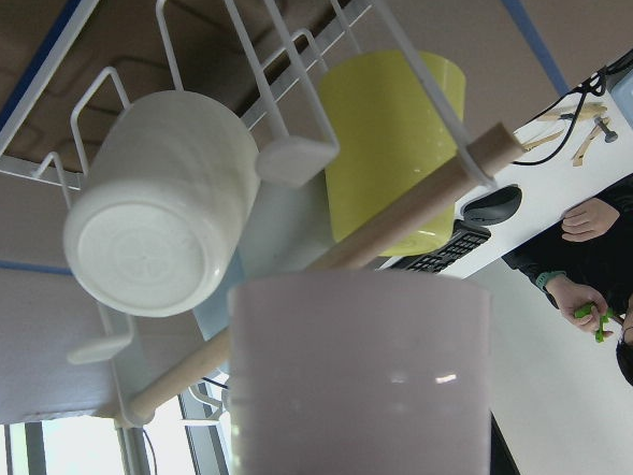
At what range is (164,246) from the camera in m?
0.166

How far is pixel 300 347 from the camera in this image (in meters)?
0.097

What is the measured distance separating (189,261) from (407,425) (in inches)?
4.07

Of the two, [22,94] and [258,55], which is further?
[258,55]

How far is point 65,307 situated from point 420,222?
426 mm

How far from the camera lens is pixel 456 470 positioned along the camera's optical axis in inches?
3.82

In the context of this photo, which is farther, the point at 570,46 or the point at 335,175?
the point at 570,46

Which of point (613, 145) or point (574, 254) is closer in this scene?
point (613, 145)

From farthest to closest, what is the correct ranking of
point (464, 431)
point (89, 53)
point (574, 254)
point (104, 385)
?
1. point (574, 254)
2. point (104, 385)
3. point (89, 53)
4. point (464, 431)

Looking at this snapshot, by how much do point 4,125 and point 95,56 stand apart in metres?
0.073

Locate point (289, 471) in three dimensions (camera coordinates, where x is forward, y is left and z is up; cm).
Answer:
(9.6, 0.5, -4.5)

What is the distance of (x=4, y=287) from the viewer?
425 mm

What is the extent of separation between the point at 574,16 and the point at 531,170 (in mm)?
479

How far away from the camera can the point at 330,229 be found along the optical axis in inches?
9.89

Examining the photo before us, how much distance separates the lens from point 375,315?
0.310 ft

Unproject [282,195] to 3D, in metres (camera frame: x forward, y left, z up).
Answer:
(0.261, 0.018, 0.022)

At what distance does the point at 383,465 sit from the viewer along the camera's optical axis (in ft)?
0.300

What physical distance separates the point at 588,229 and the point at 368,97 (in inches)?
39.26

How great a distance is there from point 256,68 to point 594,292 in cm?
114.3

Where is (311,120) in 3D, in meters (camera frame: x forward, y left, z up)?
(0.384, 0.004, 0.090)

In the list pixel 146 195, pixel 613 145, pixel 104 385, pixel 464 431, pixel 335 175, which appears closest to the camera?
pixel 464 431

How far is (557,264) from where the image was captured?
46.45 inches

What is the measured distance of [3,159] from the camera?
0.305 metres
